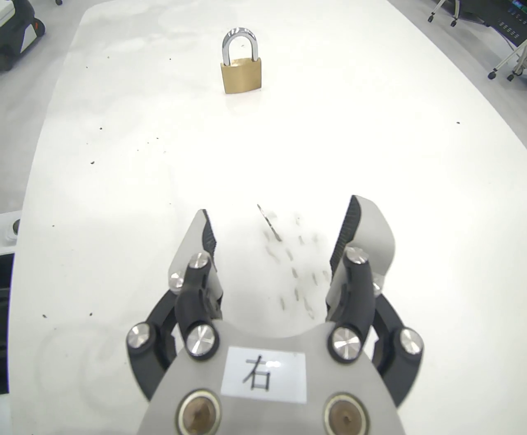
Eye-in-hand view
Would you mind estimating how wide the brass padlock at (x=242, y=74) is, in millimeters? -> Looks like 39 mm.
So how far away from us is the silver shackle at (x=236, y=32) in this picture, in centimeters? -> It's about 19.0 cm away.
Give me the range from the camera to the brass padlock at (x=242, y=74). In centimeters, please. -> Around 21.6 cm.
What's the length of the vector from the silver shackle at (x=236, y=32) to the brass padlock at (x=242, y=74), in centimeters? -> ~3.8 cm
